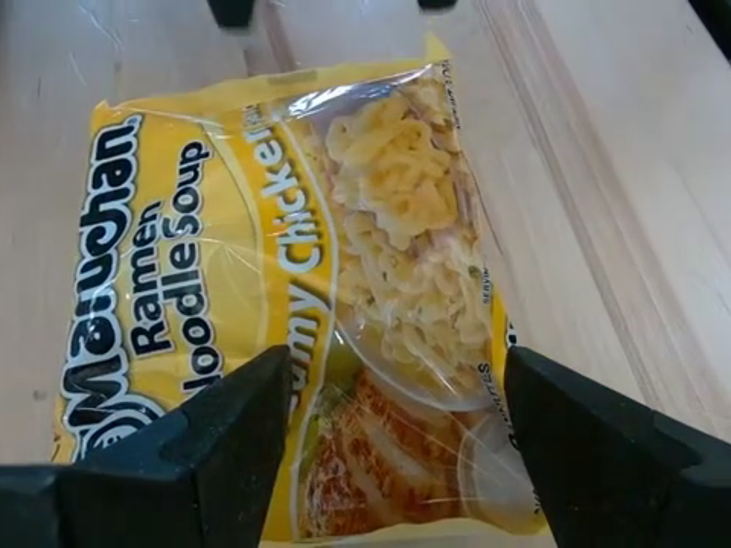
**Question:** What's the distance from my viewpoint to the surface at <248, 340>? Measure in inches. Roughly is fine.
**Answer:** 4 in

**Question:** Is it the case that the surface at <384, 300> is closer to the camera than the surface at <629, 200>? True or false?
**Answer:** true

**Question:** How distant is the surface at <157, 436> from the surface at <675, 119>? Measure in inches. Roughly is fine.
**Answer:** 8 in

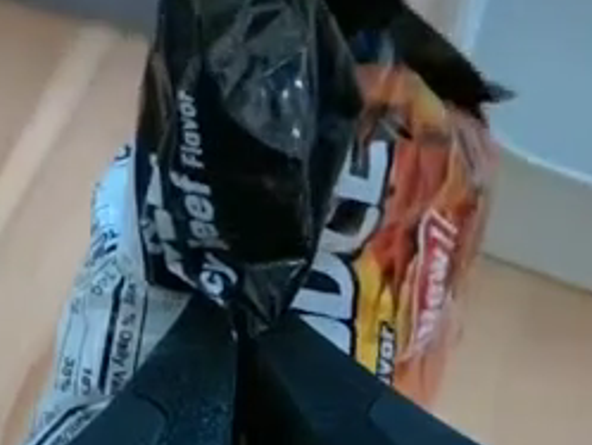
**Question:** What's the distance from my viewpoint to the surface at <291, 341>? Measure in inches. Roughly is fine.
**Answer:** 3 in

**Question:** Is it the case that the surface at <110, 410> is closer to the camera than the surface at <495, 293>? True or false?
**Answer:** true

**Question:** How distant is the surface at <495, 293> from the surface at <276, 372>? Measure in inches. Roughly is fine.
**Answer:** 8 in

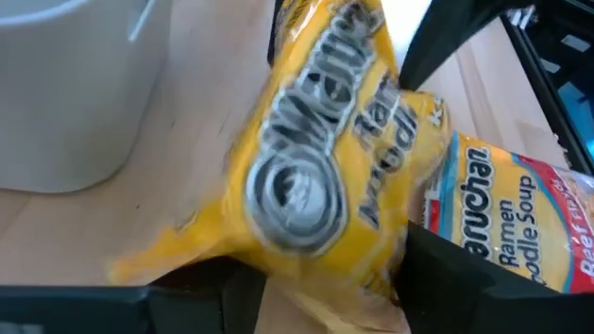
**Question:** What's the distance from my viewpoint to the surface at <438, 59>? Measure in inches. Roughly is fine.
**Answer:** 5 in

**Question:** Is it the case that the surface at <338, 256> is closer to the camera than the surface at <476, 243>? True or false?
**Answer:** true

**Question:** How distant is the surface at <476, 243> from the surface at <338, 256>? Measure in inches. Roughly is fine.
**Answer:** 5 in

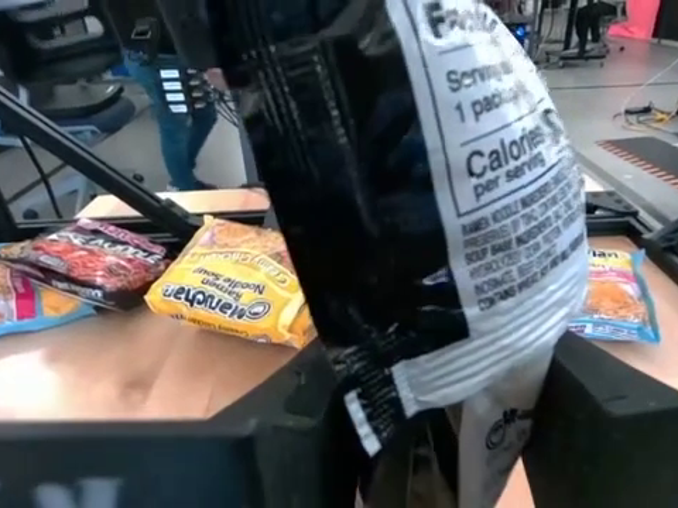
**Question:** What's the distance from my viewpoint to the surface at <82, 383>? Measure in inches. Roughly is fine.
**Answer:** 15 in

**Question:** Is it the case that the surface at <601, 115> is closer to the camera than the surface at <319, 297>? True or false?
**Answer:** false

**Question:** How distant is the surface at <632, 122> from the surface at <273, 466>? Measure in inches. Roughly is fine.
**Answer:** 171 in

